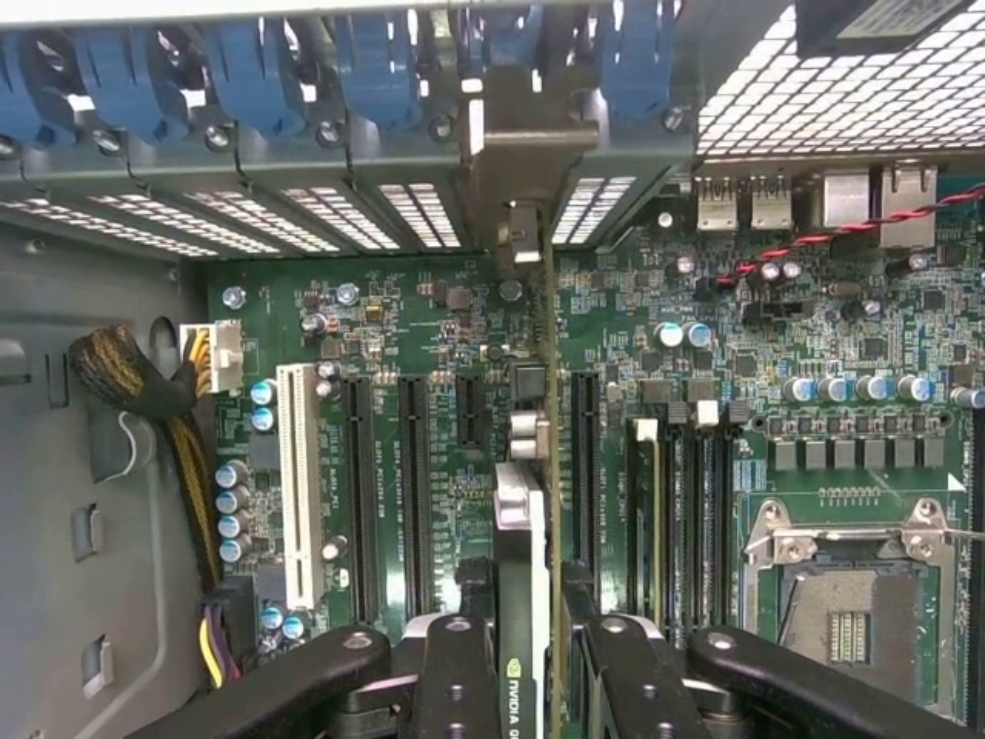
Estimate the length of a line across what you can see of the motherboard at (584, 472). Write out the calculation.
Real size: about 27.1 cm
Edge pixels: (221, 483), (973, 461)
Size in the image = sqrt((973 - 221)^2 + (483 - 461)^2) = 752 px
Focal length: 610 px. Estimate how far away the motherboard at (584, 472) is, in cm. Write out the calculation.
Depth = focal length * real size / size in the image = 610 * 27.1 / 752 = 22.0 cm
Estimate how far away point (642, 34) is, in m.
0.089
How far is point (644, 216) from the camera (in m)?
0.209
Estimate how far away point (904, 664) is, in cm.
21.9
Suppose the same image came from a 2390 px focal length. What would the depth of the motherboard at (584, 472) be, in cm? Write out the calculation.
Depth = focal length * real size / size in the image = 2390 * 27.1 / 752 = 86.1 cm
